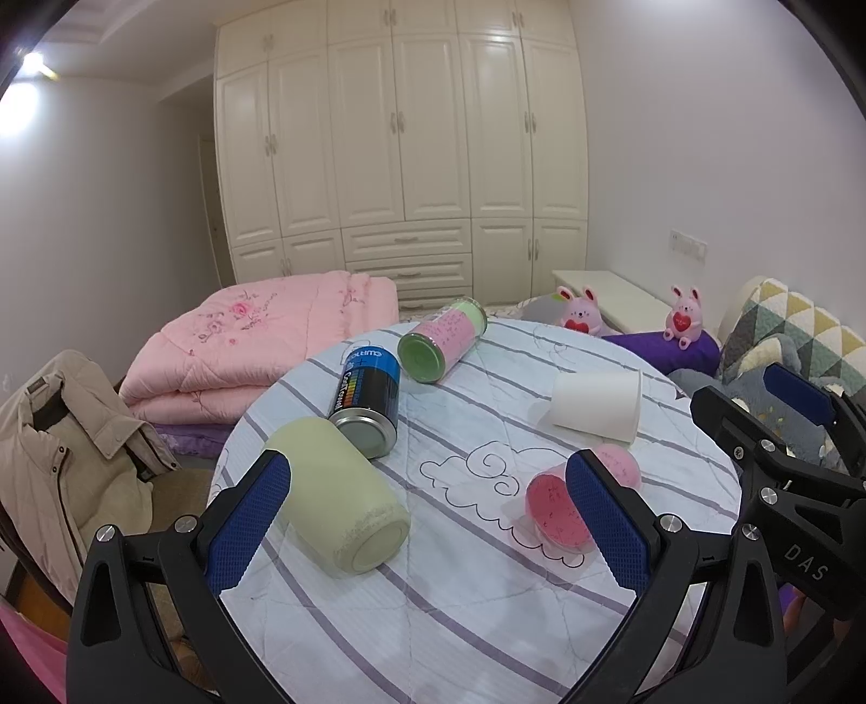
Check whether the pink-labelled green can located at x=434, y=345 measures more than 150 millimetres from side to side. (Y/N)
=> N.
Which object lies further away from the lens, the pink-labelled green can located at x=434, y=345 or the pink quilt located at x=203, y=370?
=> pink quilt
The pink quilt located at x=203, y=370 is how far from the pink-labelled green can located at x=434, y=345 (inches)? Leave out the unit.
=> 30
